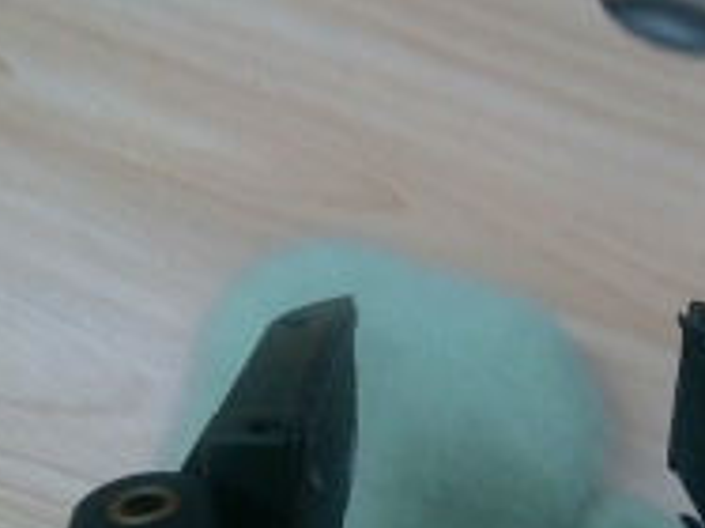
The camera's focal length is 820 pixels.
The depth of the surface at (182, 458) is 14.6 cm.
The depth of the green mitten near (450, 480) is 13.8 cm.
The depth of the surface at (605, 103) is 19.9 cm.
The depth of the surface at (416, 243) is 17.4 cm.
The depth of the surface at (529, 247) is 17.3 cm.
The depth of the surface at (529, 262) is 17.1 cm.
